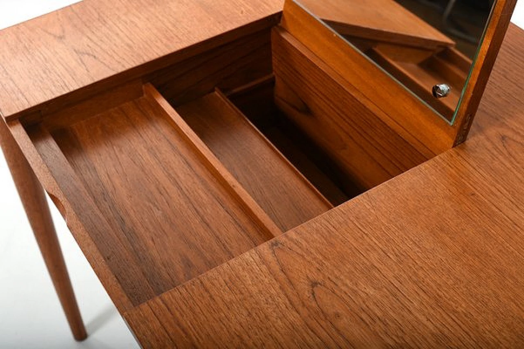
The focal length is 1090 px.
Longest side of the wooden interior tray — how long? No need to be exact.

32cm

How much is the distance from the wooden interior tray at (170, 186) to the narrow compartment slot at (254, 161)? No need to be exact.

13cm

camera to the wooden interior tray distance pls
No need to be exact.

119cm

